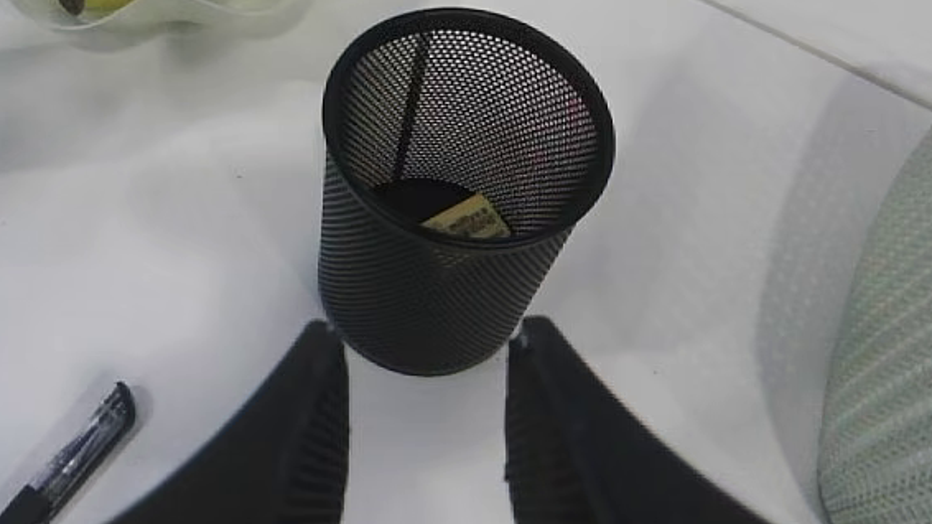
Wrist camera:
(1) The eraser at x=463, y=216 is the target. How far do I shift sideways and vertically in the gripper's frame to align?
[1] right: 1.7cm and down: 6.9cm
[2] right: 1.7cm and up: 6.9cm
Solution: [1]
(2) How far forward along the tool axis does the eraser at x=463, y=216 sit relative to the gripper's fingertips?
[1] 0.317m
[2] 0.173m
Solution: [2]
